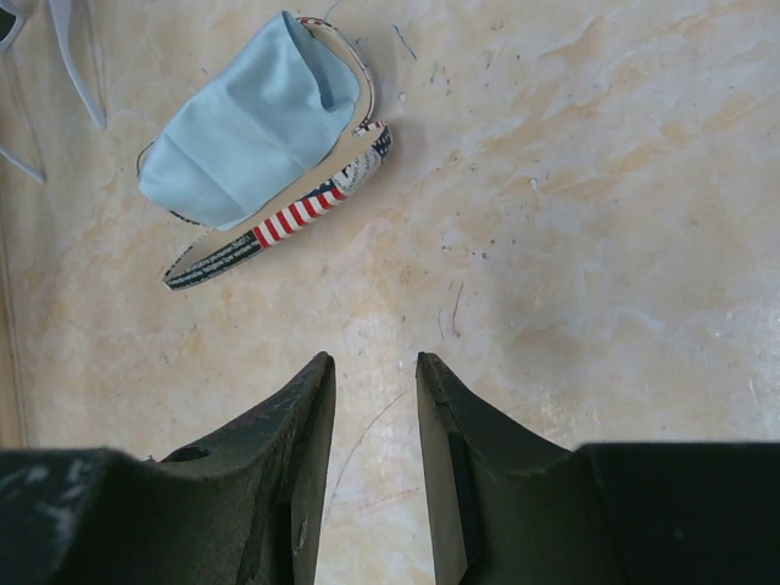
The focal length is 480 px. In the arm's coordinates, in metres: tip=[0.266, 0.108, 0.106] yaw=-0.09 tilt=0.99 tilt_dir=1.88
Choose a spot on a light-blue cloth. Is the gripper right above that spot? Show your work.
Light-blue cloth: at (274, 112)
Spot straight below the gripper: (480, 339)
Gap right in the picture ~ -0.095 m
Gap up in the picture ~ 0.114 m
Picture right, in the arm's axes = (cos(yaw), sin(yaw)) = (cos(-0.09), sin(-0.09)) = (0.996, -0.090)
Picture up, in the arm's axes = (-sin(yaw), cos(yaw)) = (0.090, 0.996)
Move = gap right * picture right + gap up * picture up = -0.095 * (0.996, -0.090) + 0.114 * (0.090, 0.996) = (-0.084, 0.122) m
Target = tip + move = (0.266, 0.108) + (-0.084, 0.122) = (0.182, 0.230) m
Distance to move = sqrt((-0.084)**2 + 0.122**2) = 0.148 m
Lined up (within 0.02 m)? 0.148 >= 0.02, so no
